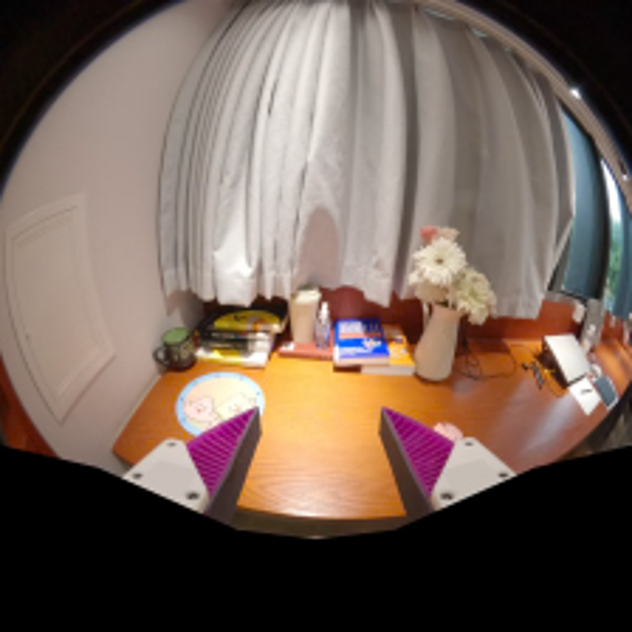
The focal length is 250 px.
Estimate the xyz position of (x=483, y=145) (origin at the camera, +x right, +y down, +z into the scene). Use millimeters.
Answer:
(518, -527, 475)

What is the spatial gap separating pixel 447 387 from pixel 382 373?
0.621ft

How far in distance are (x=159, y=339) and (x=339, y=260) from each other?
21.83 inches

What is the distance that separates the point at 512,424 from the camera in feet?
1.395

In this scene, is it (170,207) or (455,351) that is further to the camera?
(455,351)

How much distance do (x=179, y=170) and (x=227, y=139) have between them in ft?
0.559

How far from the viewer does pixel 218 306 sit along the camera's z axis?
82.7 centimetres

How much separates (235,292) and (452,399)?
1.975 ft

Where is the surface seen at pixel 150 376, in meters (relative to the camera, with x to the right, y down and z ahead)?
(-0.447, 0.166, 0.541)

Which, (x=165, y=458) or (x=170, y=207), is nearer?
(x=165, y=458)

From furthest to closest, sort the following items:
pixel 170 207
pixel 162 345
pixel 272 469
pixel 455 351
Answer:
pixel 455 351
pixel 162 345
pixel 170 207
pixel 272 469

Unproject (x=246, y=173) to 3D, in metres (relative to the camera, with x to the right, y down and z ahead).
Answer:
(-0.160, -0.325, 0.484)

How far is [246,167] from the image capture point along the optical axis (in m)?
0.480

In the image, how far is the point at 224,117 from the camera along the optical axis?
1.328ft

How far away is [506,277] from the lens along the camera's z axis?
0.542 metres

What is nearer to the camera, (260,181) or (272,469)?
(272,469)

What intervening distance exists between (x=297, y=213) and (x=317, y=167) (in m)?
0.115

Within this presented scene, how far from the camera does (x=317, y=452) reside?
42.5 centimetres

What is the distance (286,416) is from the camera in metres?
0.507

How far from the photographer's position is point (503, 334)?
0.786 metres

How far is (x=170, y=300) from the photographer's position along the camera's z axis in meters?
0.629

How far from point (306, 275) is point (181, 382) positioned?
0.441 meters

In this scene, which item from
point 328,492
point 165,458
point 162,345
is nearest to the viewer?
point 165,458
